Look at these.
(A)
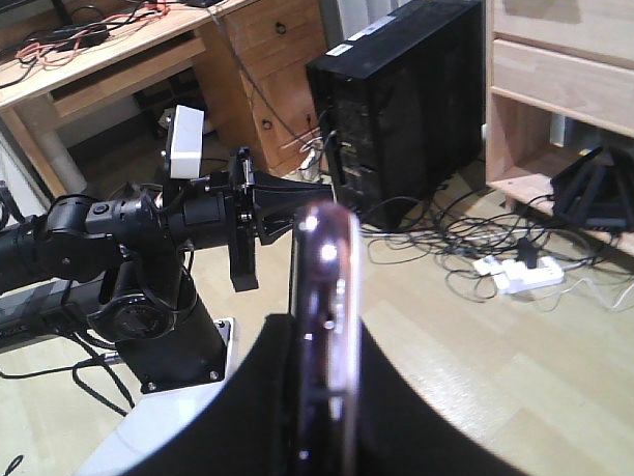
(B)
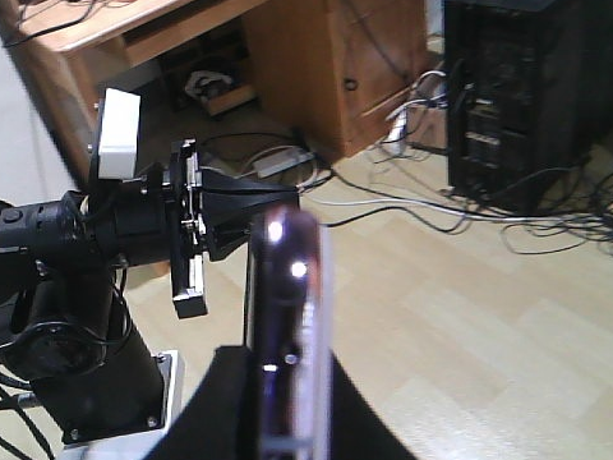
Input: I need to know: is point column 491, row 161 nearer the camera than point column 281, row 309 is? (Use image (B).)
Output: no
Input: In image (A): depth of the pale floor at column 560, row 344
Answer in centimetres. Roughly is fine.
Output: 135 centimeters.
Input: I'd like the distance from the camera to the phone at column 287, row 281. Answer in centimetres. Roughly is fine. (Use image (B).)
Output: 9 centimeters, roughly.
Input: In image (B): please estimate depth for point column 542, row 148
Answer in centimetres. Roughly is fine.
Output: Around 167 centimeters.
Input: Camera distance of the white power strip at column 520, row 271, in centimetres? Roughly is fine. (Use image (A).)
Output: I'd estimate 151 centimeters.
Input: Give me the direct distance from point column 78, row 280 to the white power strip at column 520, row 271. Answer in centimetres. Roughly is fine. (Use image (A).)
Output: My estimate is 133 centimeters.
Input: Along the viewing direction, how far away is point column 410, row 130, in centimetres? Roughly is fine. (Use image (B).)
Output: Depth: 211 centimeters.
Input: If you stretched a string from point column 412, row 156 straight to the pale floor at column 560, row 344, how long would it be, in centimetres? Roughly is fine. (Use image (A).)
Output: That's roughly 72 centimeters.
